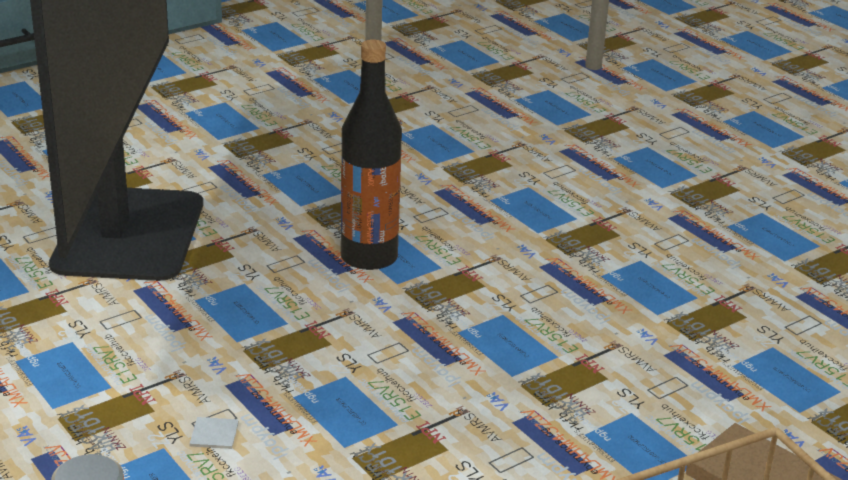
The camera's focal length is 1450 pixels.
In this image, the depth of the tile at (214, 432) is roughly 1.58m.
The bottle at (371, 169) has a depth from the camera of 1.80m.
Measured in 3D, the distance from the tile at (214, 432) to the bottle at (371, 169) is 0.41m.
Comparing the spot at (171, 278) and the spot at (704, 475), the smaller distance from the camera belongs to the spot at (704, 475).
Measured from the camera, the closer of the monitor at (86, 140) and the spot at (582, 65) is the monitor at (86, 140).
The spot at (121, 250) sits 1.88m from the camera.
distance from the monitor at (86, 140) to the spot at (704, 475) is roughly 0.79m
Between the spot at (142, 138) and the spot at (765, 457), the lens is nearest to the spot at (765, 457).
